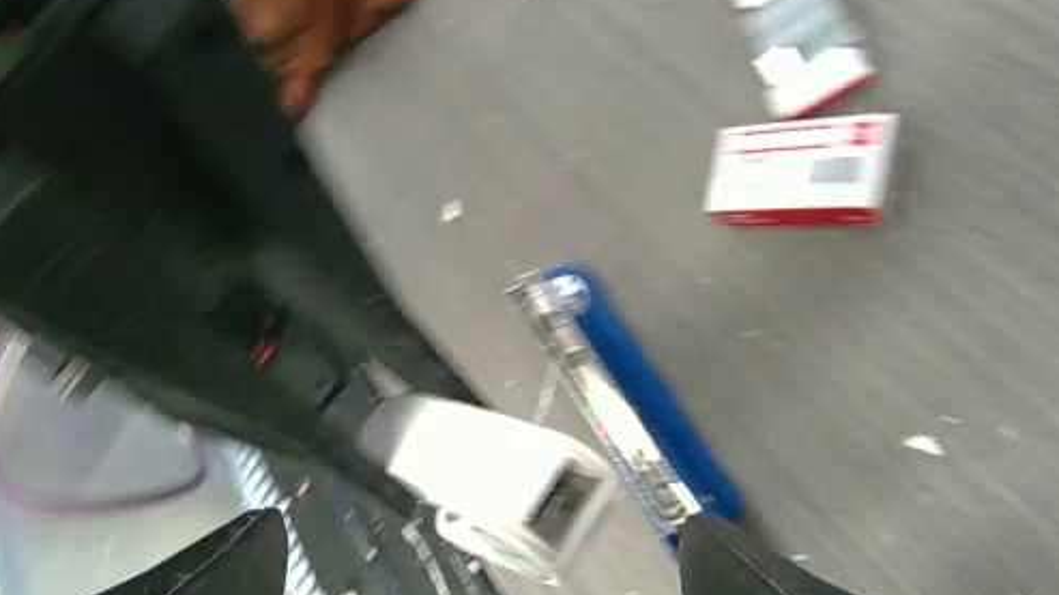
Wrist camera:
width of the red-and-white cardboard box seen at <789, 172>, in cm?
Best guess: 4.1 cm.

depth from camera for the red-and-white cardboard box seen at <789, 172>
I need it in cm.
It's roughly 33.9 cm from the lens.

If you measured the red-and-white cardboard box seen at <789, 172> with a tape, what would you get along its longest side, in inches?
Roughly 2.8 in at its longest.

